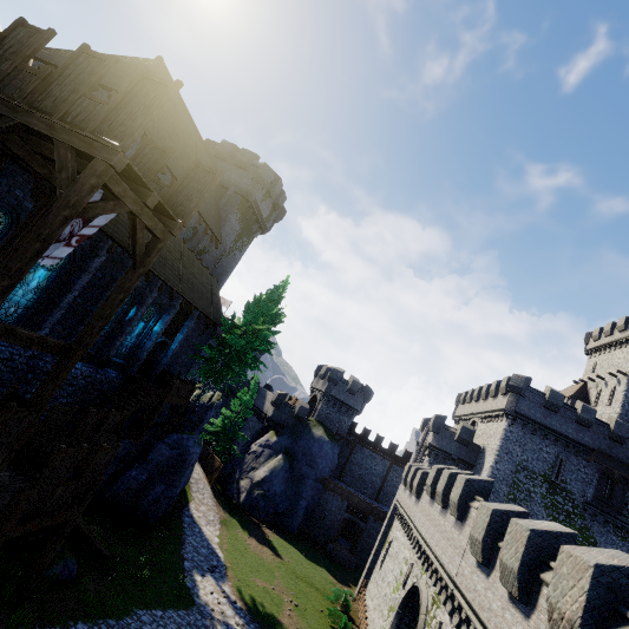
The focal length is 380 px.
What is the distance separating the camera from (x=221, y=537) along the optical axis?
30647 mm

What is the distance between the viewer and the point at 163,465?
86.2 ft

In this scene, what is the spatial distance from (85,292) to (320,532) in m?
35.0

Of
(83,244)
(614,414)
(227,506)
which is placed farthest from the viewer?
(614,414)

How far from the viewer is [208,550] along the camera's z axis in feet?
90.7

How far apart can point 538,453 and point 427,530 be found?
19320 mm

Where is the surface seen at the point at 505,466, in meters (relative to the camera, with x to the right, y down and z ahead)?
(17.52, 13.82, 34.23)

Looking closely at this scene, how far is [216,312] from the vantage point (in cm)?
3224

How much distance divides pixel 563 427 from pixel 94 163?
133 ft

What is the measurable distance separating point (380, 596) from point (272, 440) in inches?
810

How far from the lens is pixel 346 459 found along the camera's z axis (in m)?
49.6

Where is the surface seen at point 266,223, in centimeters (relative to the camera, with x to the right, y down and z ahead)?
(-481, -928, 3817)

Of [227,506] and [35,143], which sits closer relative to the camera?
[35,143]

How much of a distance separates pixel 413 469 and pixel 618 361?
32202mm

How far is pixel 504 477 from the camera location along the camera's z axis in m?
34.0

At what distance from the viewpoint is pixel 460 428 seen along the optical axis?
39150 mm

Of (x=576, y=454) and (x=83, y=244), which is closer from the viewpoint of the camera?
(x=83, y=244)

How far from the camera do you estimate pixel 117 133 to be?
8.44 metres

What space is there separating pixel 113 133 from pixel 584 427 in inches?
1642

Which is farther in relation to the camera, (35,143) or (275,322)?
(275,322)

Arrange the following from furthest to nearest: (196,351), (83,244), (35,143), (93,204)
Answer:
(196,351), (83,244), (35,143), (93,204)

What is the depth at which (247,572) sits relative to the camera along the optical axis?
2746cm

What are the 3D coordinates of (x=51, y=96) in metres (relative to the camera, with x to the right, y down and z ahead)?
(-6.12, -5.12, 8.94)
